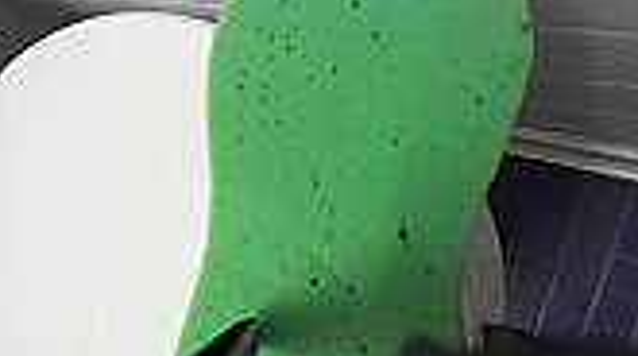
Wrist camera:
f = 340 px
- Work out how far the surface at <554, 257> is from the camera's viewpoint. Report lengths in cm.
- around 51.3 centimeters
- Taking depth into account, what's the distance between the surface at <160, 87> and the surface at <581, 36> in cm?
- around 26.3 centimeters
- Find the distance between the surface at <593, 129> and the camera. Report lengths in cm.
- around 36.9 centimeters
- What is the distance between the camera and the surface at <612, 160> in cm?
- around 47.0 centimeters
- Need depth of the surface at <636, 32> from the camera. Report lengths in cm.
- around 17.8 centimeters
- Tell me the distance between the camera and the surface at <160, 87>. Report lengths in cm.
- around 23.0 centimeters
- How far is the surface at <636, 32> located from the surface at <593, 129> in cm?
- around 23.3 centimeters
